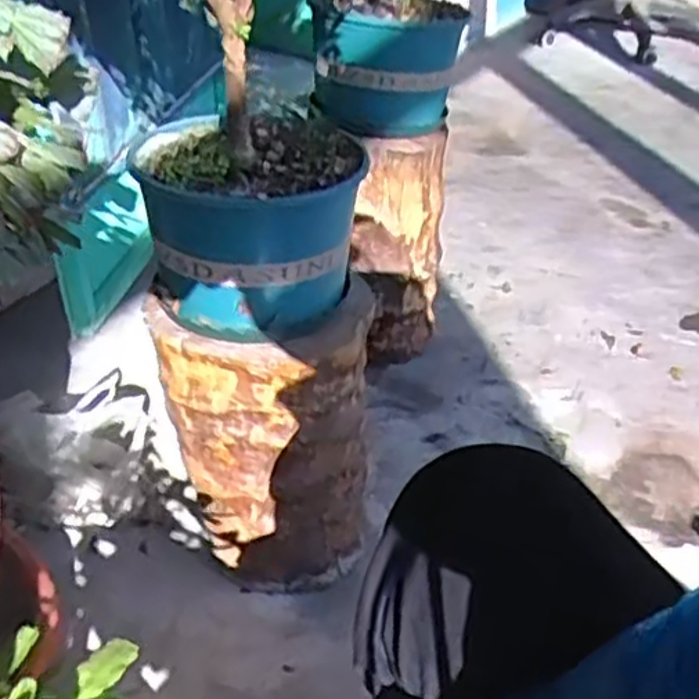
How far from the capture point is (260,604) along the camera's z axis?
905 mm

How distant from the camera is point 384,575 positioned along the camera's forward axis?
1.514 ft

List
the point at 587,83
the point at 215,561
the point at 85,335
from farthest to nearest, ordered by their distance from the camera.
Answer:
the point at 587,83, the point at 85,335, the point at 215,561

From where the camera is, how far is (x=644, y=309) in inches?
55.36

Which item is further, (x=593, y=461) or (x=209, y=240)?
(x=593, y=461)

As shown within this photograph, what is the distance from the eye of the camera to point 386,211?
3.636ft

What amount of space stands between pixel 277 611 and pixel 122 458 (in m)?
0.286

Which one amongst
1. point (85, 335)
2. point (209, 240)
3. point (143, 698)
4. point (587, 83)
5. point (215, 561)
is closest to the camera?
point (209, 240)

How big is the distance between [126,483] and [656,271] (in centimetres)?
99.1

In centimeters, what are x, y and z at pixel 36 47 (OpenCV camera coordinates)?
(-18.7, -18.0, 52.2)

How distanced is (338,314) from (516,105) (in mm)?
1565

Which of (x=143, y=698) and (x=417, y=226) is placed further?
(x=417, y=226)

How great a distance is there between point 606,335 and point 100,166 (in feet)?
2.574

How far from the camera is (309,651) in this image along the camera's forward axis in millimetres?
852

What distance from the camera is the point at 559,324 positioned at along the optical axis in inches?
53.34

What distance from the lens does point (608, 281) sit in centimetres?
147.5

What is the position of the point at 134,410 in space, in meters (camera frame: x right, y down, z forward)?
(-0.284, 0.081, 1.146)

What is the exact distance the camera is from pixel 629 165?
1899 mm

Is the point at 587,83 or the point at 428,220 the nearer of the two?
the point at 428,220

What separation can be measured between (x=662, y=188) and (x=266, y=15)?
1243mm

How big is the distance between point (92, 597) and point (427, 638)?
59.3 centimetres

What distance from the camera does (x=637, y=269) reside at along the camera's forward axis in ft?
4.960

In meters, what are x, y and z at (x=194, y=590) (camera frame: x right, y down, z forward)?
(-0.167, 0.259, 0.926)
